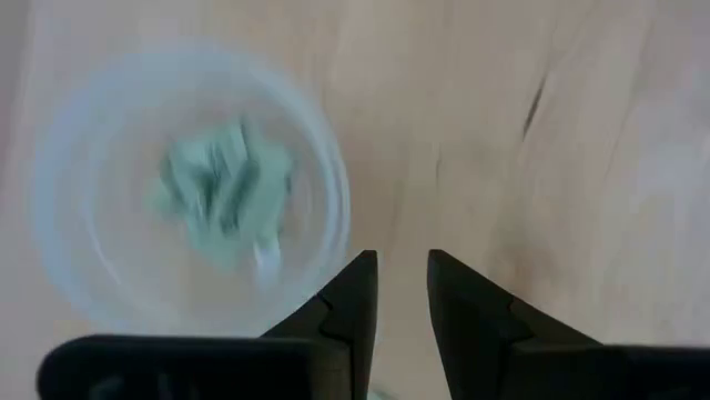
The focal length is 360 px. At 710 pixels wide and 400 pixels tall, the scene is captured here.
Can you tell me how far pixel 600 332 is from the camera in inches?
7.38

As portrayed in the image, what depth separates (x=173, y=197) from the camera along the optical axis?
0.590 feet

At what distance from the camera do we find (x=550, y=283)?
0.18 metres

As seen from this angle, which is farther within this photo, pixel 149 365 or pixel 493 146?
pixel 493 146

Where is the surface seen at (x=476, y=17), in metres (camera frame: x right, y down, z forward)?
(0.058, -0.092, 0.176)

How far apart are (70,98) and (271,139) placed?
0.334ft

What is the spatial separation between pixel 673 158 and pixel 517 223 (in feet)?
0.29

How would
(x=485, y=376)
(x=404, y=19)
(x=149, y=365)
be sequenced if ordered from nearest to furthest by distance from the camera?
(x=149, y=365) → (x=485, y=376) → (x=404, y=19)

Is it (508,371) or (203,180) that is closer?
(508,371)

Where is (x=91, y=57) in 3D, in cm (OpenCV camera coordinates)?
(-13.2, -7.2, 17.5)

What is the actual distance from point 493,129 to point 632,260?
0.10 meters

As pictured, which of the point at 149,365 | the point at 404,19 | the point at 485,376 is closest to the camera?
the point at 149,365

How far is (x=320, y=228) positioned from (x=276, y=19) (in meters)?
0.10

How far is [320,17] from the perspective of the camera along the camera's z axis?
0.18 metres

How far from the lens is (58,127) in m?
0.18

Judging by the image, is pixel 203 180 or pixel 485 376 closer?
pixel 485 376

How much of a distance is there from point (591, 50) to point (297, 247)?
17.7cm

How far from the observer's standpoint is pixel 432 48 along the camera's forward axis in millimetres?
177

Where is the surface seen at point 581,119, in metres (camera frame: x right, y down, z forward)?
(0.113, -0.043, 0.180)

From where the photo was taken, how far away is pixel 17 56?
175mm

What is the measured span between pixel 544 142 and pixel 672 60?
0.08m

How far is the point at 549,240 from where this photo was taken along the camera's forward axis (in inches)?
7.24

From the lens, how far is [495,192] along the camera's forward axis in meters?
0.18
